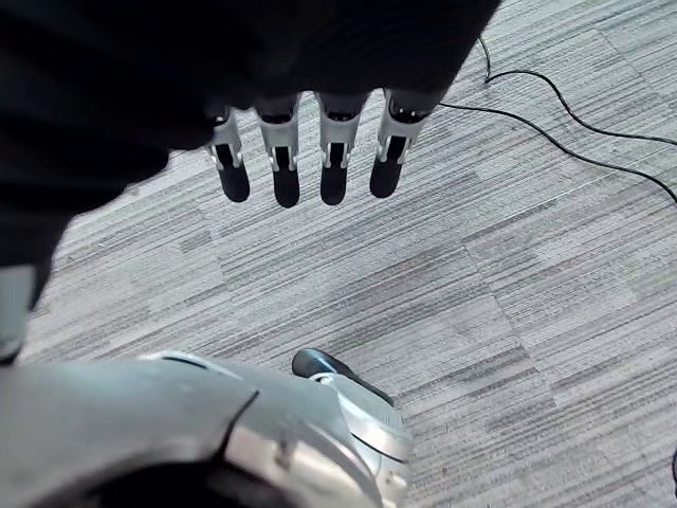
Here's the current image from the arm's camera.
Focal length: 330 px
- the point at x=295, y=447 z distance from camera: 16 cm
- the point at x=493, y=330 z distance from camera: 53 cm
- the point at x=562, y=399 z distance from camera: 49 cm
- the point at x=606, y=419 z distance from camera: 48 cm
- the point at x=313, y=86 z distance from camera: 9 cm
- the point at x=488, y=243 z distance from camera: 57 cm
